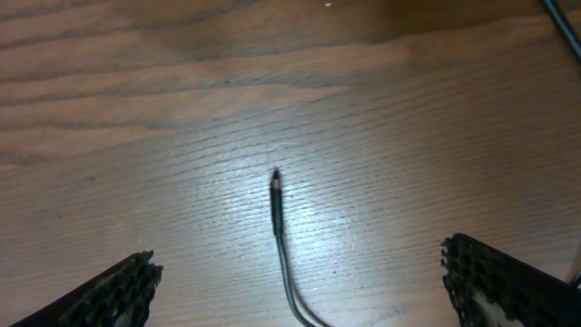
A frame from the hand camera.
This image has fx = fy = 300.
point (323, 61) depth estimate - 0.155 m
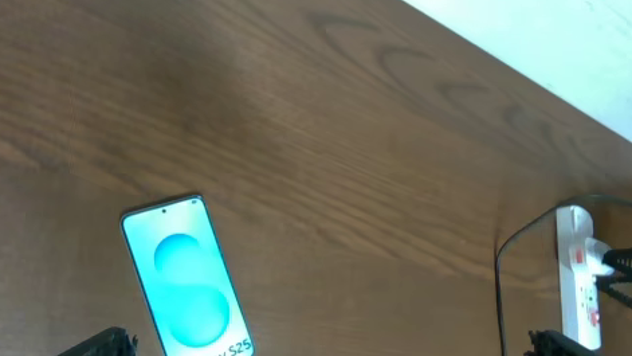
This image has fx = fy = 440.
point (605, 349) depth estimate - 0.634 m
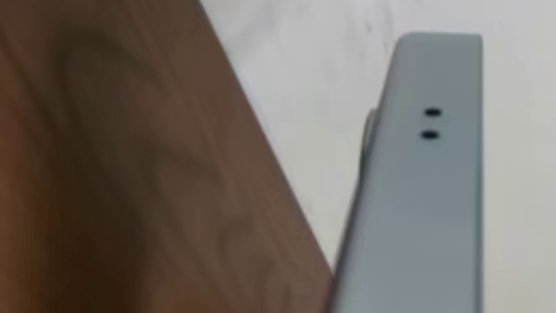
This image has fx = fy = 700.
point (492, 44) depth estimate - 0.435 m
